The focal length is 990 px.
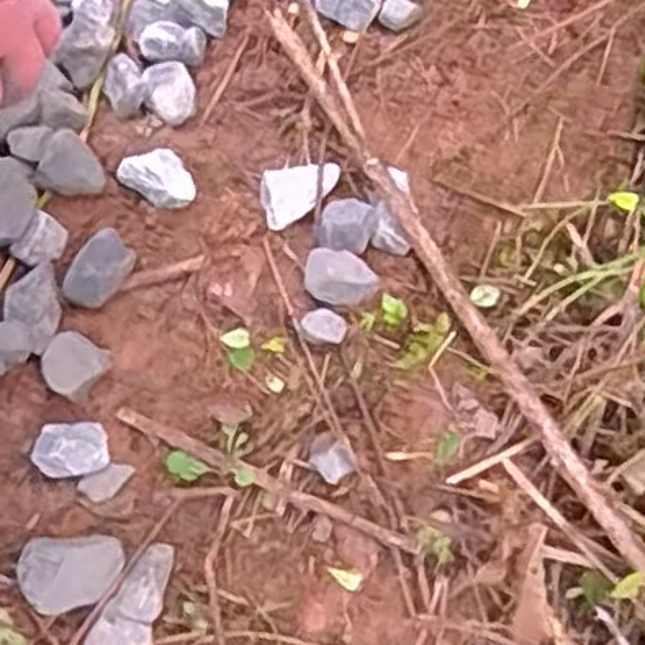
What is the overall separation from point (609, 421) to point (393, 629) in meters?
0.16

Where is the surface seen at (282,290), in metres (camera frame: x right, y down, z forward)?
(-0.022, -0.018, 0.543)

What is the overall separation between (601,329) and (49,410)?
0.29m

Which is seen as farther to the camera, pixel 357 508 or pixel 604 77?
pixel 604 77

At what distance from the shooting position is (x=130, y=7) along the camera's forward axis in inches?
25.14

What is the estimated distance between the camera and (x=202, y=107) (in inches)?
23.60

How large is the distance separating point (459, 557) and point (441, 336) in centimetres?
11.1

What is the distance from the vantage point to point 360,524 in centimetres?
49.6

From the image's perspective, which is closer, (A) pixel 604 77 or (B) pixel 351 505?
(B) pixel 351 505

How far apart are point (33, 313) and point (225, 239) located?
0.374 feet

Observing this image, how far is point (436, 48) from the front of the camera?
606mm

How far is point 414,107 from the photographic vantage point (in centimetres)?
58.7

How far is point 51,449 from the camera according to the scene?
0.48 metres

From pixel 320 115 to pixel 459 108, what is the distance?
8.4 centimetres

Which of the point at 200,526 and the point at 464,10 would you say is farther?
the point at 464,10

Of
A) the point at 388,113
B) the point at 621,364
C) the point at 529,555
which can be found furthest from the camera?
the point at 388,113

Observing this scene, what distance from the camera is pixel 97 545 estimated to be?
0.47m

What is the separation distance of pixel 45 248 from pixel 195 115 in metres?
0.13

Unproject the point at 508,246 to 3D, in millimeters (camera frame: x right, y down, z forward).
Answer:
(104, -43, 555)

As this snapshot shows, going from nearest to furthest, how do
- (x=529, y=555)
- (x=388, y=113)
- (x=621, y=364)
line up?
(x=529, y=555), (x=621, y=364), (x=388, y=113)

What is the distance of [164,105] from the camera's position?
1.914ft

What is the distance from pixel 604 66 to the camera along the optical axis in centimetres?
60.2

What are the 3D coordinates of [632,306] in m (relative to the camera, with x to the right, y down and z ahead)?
(0.160, -0.009, 0.518)
